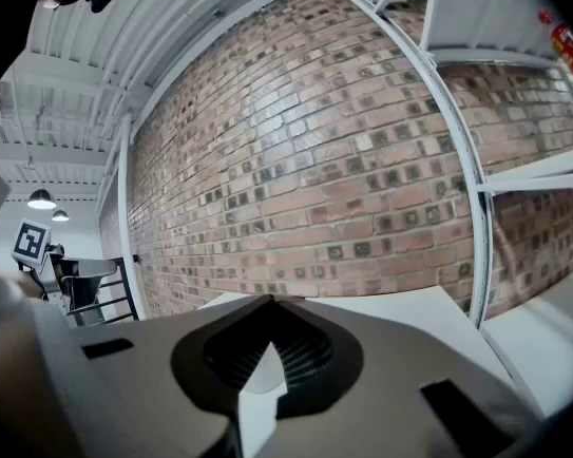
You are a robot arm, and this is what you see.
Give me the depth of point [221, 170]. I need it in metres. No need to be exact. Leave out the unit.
0.65
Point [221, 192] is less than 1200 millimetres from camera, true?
Yes
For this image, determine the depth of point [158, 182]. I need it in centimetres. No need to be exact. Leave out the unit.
93
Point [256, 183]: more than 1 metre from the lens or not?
No
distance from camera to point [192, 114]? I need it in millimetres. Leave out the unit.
717
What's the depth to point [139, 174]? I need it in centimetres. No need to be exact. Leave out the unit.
113
